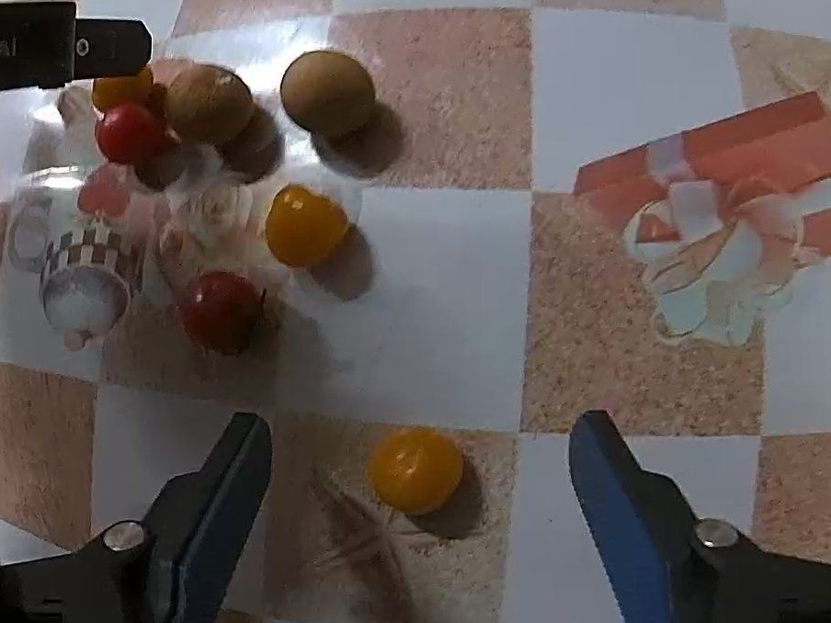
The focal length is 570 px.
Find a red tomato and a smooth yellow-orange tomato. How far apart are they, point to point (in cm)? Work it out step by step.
Red tomato: pixel (133, 135), depth ≈ 16.1 cm
Smooth yellow-orange tomato: pixel (414, 467), depth ≈ 12.4 cm
Gap in the image plane ≈ 12.7 cm
Depth gap = 16.1 − 12.4 = 3.7 cm
Total distance = √(gap in the image plane² + depth gap²) = √(12.7² + 3.7²) = 13.2 cm
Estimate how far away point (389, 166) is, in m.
0.16
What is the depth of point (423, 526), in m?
0.14
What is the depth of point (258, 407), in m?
0.15
